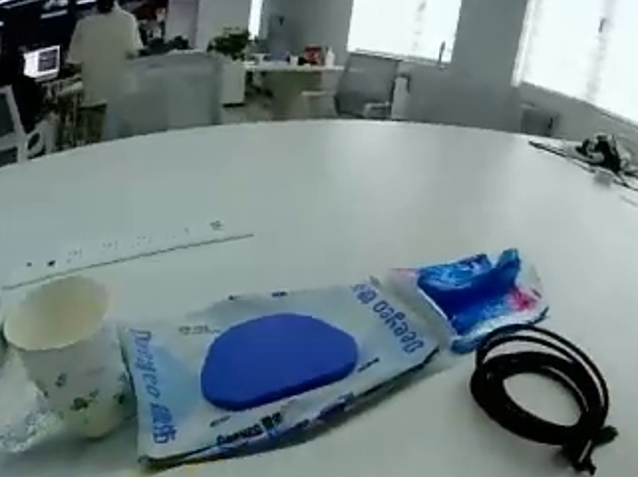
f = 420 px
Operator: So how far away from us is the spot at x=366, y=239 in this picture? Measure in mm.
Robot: 461 mm
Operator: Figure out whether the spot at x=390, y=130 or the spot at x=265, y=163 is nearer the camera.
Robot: The spot at x=265, y=163
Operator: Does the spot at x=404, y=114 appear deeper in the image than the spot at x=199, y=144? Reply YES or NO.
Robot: YES
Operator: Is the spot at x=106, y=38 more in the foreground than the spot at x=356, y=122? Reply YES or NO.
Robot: NO
